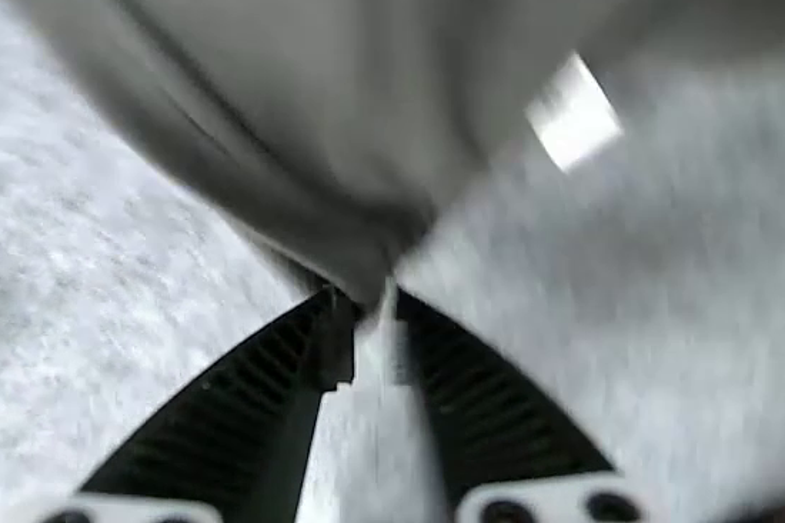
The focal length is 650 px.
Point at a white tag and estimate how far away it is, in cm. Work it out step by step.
Position in the image: (573, 112)
Edge pixels: (536, 135), (603, 91)
Size in the image = sqrt((603 - 536)^2 + (135 - 91)^2) = 80 px
Actual size: about 1.9 cm
Depth = focal length * actual size / size in the image = 650 * 1.9 / 80 = 15.4 cm
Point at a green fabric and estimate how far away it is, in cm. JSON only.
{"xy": [341, 80], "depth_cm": 15.4}
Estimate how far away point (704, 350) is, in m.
0.196
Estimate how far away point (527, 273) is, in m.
0.185
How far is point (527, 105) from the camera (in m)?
0.155
